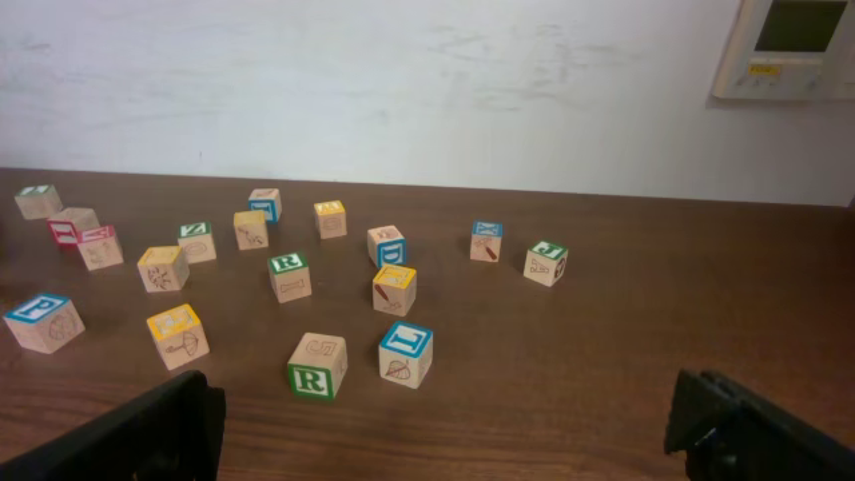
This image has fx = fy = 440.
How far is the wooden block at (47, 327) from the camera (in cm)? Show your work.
Actual size ≈ 4.3 cm
Edges: (31, 299), (59, 348)
Apparent size = sqrt((59 - 31)^2 + (348 - 299)^2) = 56 px
Distance = focal length * actual size / apparent size = 440 * 4.3 / 56 = 33.8 cm
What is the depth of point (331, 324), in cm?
36.7
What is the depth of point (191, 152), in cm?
62.5
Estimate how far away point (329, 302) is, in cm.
39.0
